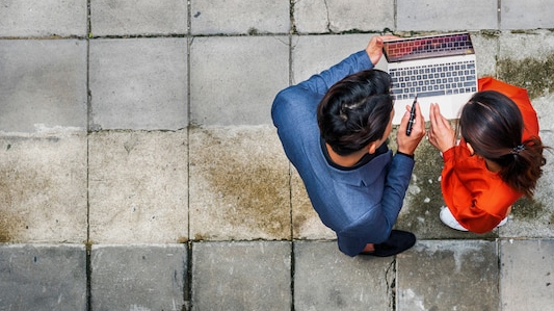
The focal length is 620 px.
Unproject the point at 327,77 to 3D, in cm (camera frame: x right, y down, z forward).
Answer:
(26, -40, 316)

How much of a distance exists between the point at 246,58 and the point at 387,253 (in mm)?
1677

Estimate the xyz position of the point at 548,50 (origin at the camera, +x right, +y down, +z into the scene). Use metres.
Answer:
(1.90, -0.74, 4.31)

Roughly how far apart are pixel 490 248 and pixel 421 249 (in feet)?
1.56

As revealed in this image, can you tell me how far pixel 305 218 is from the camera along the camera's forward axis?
14.3 ft

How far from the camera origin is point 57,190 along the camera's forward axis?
4.46 m

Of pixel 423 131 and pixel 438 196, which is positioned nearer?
pixel 423 131

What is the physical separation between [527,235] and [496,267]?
0.31 m

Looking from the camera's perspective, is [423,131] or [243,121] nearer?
[423,131]

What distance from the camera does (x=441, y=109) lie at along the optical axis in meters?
3.34

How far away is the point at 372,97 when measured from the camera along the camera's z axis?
257cm

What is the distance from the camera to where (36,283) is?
444cm

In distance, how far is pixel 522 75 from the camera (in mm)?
4309

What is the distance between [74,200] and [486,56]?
3106mm

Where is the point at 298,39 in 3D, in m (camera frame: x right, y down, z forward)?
(0.16, -0.83, 4.40)

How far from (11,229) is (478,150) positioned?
332cm

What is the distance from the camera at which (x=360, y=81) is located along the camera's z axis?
2.61 meters

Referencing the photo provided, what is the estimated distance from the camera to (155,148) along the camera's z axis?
442cm

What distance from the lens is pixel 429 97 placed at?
131 inches

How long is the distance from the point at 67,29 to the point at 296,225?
2.18 m

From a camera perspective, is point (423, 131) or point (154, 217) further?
point (154, 217)
